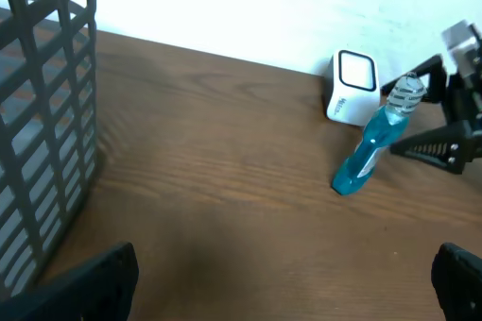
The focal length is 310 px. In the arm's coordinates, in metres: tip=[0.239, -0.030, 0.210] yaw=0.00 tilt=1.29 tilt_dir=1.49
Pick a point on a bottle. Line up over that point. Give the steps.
Bottle: pixel (370, 143)
Going straight down, the gripper lands: below the image
Offset right in the image ~ 0.142 m
Offset up in the image ~ 0.228 m
Image right, in the arm's axes = (cos(yaw), sin(yaw)) = (cos(0.00), sin(0.00)) = (1.000, 0.000)
Image up, in the arm's axes = (-sin(yaw), cos(yaw)) = (0.000, 1.000)
Move = offset right * image right + offset up * image up = 0.142 * (1.000, 0.000) + 0.228 * (0.000, 1.000) = (0.142, 0.228) m
Goal = tip + move = (0.239, -0.030) + (0.142, 0.228) = (0.381, 0.198) m
Length of the move = sqrt(0.142**2 + 0.228**2) = 0.269 m
Lined up before moving (within 0.02 m)? 0.269 >= 0.02, so no
